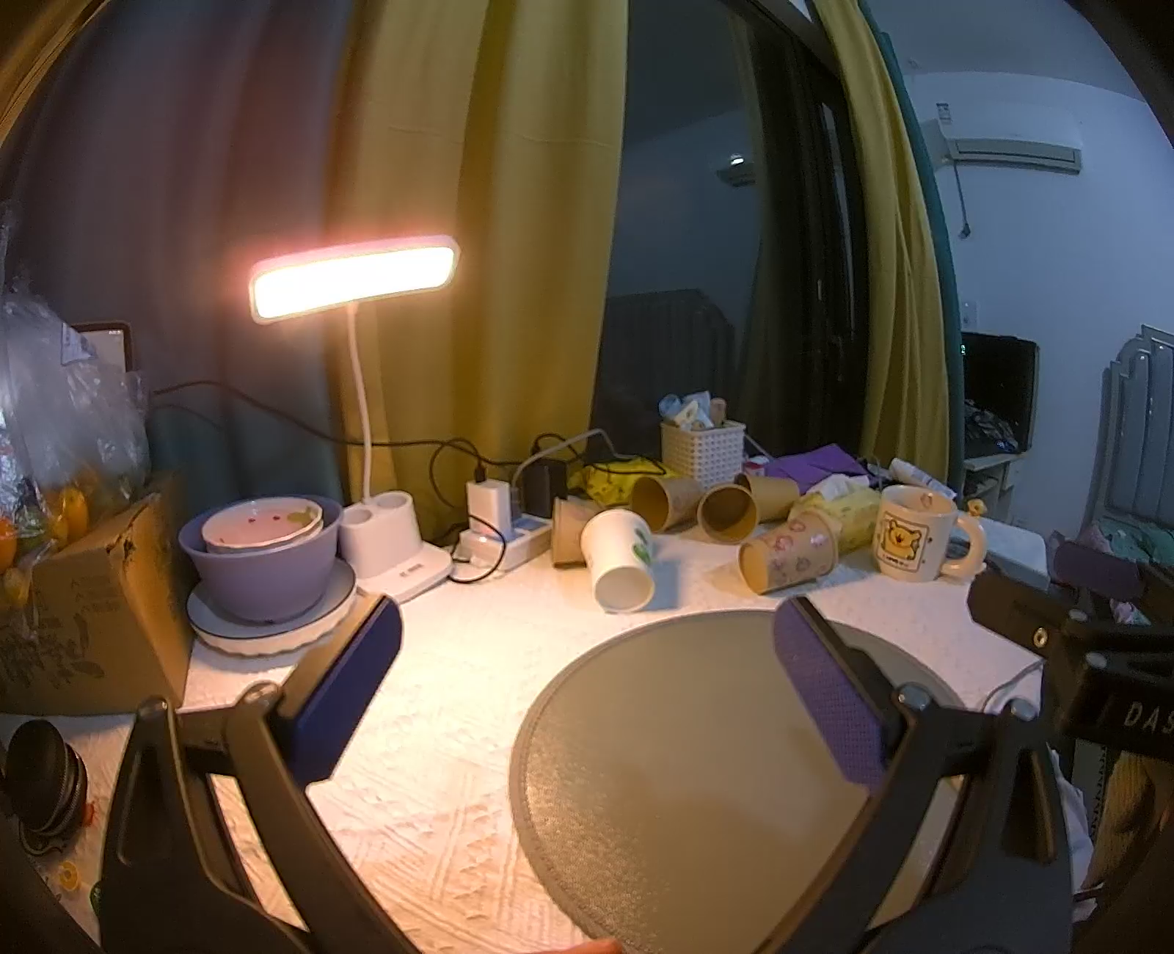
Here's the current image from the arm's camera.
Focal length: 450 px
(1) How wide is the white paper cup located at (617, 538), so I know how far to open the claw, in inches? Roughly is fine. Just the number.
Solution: 2
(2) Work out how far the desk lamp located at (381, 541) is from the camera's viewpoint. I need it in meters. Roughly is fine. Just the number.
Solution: 0.42
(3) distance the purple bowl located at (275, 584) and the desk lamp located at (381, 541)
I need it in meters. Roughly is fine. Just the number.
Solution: 0.13
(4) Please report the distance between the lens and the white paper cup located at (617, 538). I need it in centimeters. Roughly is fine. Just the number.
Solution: 41
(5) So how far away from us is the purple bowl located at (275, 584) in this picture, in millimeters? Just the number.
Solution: 288
